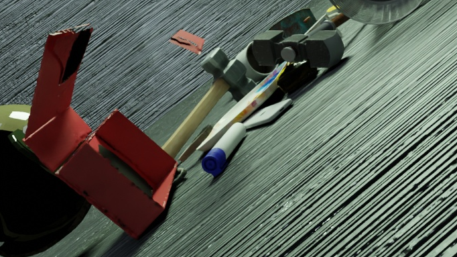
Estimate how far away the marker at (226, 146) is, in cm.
82.8
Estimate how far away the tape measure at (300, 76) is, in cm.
96.9
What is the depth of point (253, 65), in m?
1.364
